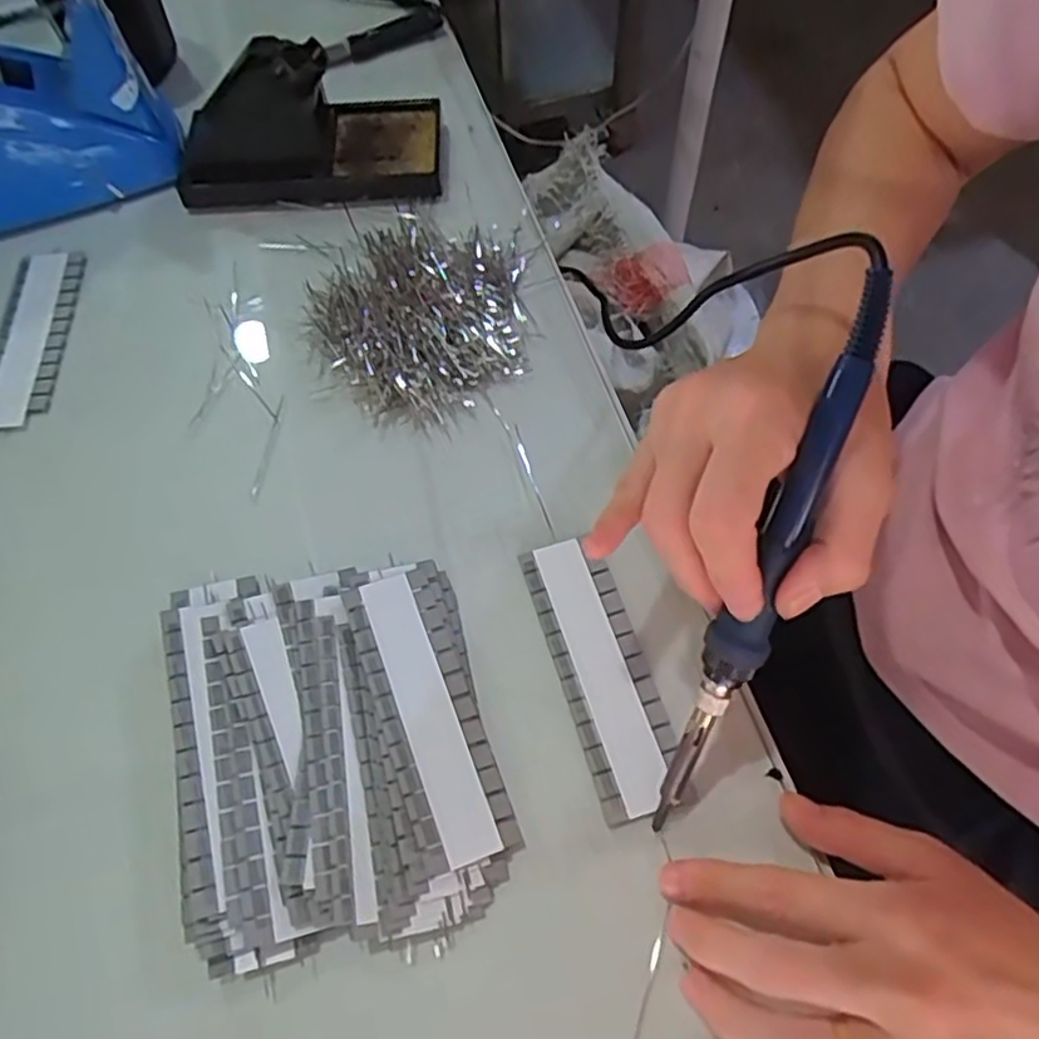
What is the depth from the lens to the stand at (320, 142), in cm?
48.2
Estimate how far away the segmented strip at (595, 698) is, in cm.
35.3
